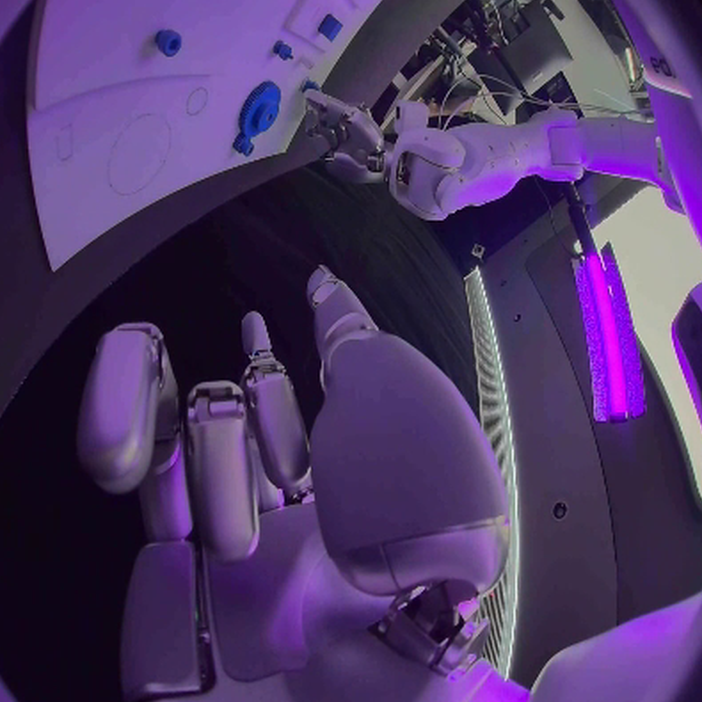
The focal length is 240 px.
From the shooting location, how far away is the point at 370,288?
4.085 feet

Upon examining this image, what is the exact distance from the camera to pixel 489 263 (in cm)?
256.0

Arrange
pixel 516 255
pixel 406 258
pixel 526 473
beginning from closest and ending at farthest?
pixel 526 473, pixel 406 258, pixel 516 255

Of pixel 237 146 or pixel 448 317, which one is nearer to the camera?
pixel 237 146

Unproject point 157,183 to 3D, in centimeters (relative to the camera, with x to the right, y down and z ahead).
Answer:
(-18.4, -13.5, 16.5)

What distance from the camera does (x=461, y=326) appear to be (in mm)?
2091

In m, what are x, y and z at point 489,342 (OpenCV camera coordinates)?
(1.244, -0.071, 1.972)

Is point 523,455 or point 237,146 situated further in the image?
point 523,455

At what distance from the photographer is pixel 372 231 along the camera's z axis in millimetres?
1486

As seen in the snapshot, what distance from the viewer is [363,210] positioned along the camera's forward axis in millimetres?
1514

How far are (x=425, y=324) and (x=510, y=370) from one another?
0.788 m

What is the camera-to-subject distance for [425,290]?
1.763 meters

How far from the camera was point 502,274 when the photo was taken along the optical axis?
2.290 meters

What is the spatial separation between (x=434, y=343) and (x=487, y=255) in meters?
1.763

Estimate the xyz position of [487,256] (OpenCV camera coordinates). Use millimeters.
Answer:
(1680, -919, 2618)

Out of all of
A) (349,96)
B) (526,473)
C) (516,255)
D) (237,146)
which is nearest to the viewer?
(237,146)

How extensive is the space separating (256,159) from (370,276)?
1.002 metres

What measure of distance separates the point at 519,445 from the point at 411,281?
114.0cm

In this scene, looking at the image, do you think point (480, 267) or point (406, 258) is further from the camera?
point (480, 267)

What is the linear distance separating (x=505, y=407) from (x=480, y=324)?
85.8 cm

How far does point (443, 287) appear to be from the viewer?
2.104 meters

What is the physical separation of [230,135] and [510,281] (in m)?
2.619

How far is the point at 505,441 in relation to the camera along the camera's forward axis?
1377mm
